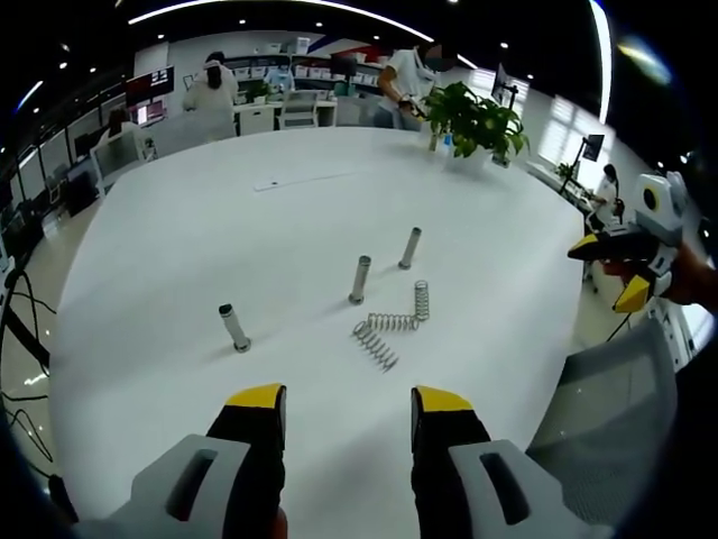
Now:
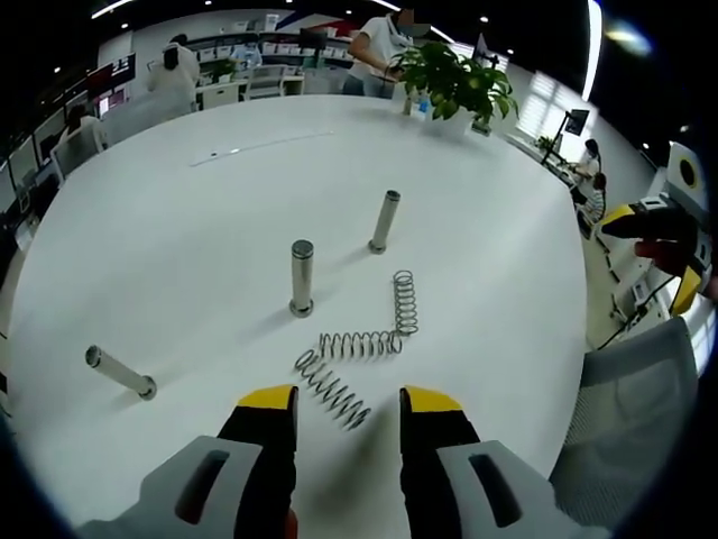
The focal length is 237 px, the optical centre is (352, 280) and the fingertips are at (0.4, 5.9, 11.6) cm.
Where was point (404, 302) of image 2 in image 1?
[421, 300]
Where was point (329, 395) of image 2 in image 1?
[374, 349]
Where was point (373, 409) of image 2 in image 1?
[400, 359]
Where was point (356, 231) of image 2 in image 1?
[389, 251]
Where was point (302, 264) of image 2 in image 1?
[364, 270]
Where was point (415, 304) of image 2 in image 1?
[428, 302]
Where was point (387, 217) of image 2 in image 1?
[412, 245]
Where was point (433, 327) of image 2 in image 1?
[442, 319]
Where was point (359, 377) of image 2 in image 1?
[392, 340]
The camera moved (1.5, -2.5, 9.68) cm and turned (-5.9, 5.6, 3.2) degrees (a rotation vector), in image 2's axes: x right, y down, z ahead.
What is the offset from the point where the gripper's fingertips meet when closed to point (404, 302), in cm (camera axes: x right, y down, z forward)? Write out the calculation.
Same point in image 1: (421, 300)
Lens distortion: small
With the camera's turn undone = (421, 300) rotated by (5.9, -5.6, -3.2) degrees = (397, 272)
Shift in y = 272 - 302 = -30 px
Pixels from centre = 272 - 280 = -8 px
Depth = (focal length * move down - pixels from centre * move ahead) / shift = (237 * (-2.5) - (-8) * 9.68) / (-30) = (-592.5 - (-77.44)) / (-30) = -515.06 / (-30) = 17.2 cm
Right of the camera = (x - centre x) * depth / focal length = (404 - 352) * 17.2 / 237 = 3.8 cm
Down from the camera = (y - centre y) * depth / focal length = (302 - 280) * 17.2 / 237 = 1.6 cm
Offset = (right, down, depth) - fingertips = (3.8, 1.6, 17.2) - (0.4, 5.9, 11.6) = (3.4, -4.3, 5.6) cm
If I closed now, would that point be between the fingertips? no
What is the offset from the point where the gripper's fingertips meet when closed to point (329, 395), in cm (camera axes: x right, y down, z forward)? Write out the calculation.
Same point in image 1: (374, 349)
Lens distortion: too large to triangulate
Depth ~ 12.7 cm
Right of the camera ~ -1.4 cm
Down from the camera ~ 6.8 cm
Offset = (right, down, depth) - fingertips = (-1.4, 6.8, 12.7) - (0.4, 5.9, 11.6) = (-1.8, 0.9, 1.1) cm
If I closed now, would that point be between the fingertips? maybe
